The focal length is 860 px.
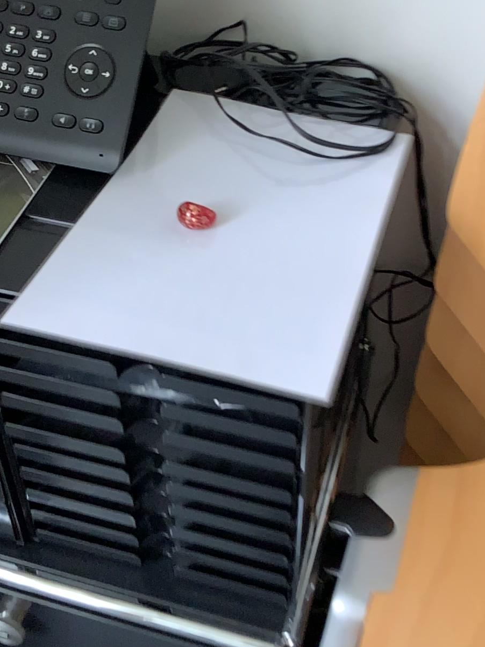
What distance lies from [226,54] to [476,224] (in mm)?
263

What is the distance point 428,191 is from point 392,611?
39 cm

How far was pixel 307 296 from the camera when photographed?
0.56 meters

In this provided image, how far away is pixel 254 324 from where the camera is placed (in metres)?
0.55

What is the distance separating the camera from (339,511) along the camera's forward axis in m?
0.72

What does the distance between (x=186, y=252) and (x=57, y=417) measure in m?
0.19

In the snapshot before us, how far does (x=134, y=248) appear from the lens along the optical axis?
1.95 ft

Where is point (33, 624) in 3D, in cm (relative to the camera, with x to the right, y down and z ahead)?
(-19, 28, 83)

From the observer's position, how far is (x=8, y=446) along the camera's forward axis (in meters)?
0.71

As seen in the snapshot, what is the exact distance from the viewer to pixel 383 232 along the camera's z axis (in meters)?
0.84

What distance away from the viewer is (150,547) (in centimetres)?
77

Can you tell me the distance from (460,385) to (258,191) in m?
0.32

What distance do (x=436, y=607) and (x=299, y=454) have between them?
14.5 inches

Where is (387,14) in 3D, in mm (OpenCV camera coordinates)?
(127, -269, 723)

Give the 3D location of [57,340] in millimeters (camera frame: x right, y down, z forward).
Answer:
(-122, 11, 575)

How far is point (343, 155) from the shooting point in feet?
2.21

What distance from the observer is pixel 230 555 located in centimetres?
75

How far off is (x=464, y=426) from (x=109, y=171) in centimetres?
46
